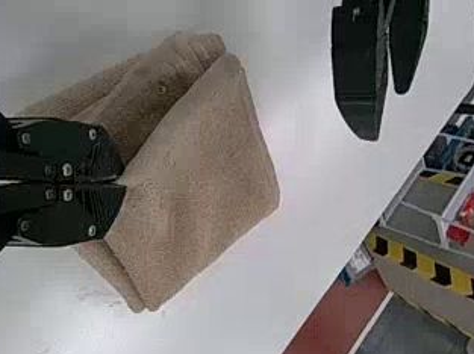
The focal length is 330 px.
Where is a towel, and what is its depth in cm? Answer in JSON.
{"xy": [170, 103], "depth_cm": 28.8}
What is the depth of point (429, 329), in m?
3.795
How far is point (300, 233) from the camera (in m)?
0.465
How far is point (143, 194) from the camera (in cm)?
26.4
